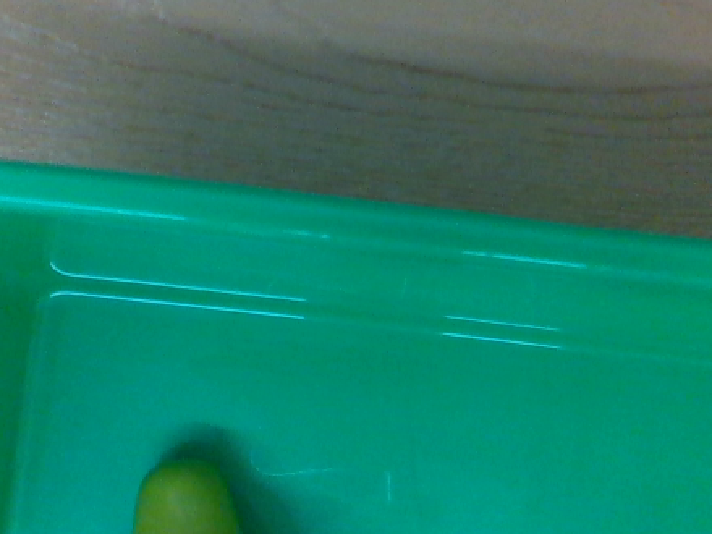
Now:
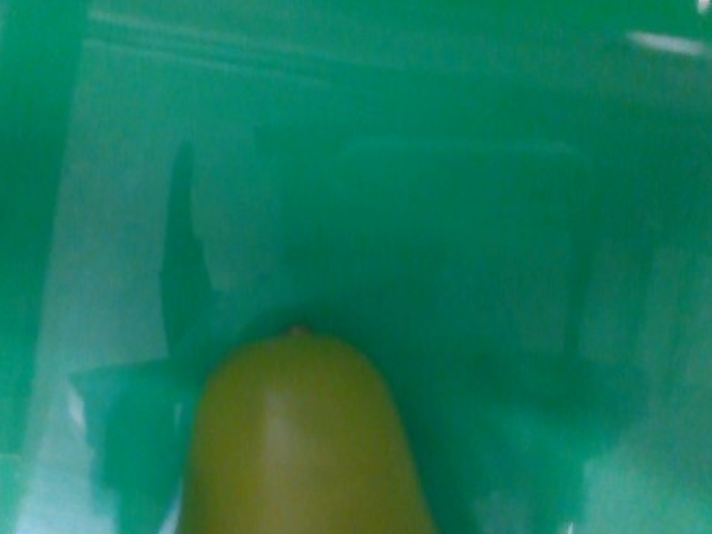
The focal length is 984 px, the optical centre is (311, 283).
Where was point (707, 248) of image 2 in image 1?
[370, 410]
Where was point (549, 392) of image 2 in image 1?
[305, 481]
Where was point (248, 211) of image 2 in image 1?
[160, 404]
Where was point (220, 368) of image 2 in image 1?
[148, 479]
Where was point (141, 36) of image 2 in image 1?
[108, 327]
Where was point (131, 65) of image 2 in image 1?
[104, 340]
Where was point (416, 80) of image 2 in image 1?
[234, 340]
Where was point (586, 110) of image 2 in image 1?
[311, 351]
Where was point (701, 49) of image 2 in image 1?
[357, 323]
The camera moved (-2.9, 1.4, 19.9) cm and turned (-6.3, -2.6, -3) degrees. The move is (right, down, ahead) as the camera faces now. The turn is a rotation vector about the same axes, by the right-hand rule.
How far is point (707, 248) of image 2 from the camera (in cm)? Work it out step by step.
In image 1: (370, 410)
Lens distortion: small
Without the rotation = (370, 410) rotated by (6.3, 2.6, 3) degrees = (410, 305)
Disparity in x = 410 − 707 = -297 px
Pixels from centre = 410 − 311 = 99 px
Depth = (focal length × move right − pixels from centre × move ahead) / disparity = (984 × (-2.9) − 99 × 19.9) / (-297) = (-2853.6 − 1970.1) / (-297) = -4823.7 / (-297) = 16.2 cm
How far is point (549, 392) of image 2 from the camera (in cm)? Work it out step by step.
In image 1: (305, 481)
Lens distortion: small
Without the rotation = (305, 481) rotated by (6.3, 2.6, 3) degrees = (342, 371)
Disparity in x = 342 − 549 = -207 px
Pixels from centre = 342 − 311 = 31 px
Depth = (focal length × move right − pixels from centre × move ahead) / disparity = (984 × (-2.9) − 31 × 19.9) / (-207) = (-2853.6 − 616.9) / (-207) = -3470.5 / (-207) = 16.8 cm
